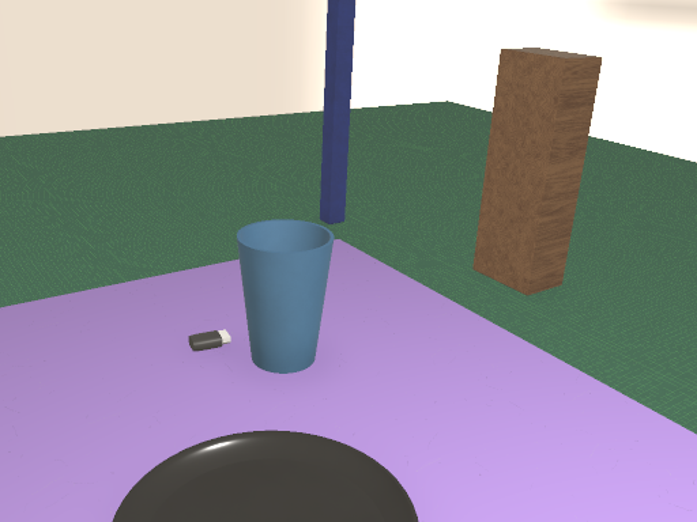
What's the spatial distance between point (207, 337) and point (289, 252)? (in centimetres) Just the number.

13

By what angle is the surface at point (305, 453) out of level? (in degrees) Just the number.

30

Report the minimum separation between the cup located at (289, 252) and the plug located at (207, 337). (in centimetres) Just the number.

2

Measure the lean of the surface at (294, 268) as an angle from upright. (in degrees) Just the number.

6

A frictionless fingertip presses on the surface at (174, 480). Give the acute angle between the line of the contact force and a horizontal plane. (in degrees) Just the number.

62

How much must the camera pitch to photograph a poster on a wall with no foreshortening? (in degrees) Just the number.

22

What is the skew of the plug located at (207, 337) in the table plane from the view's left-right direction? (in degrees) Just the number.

27

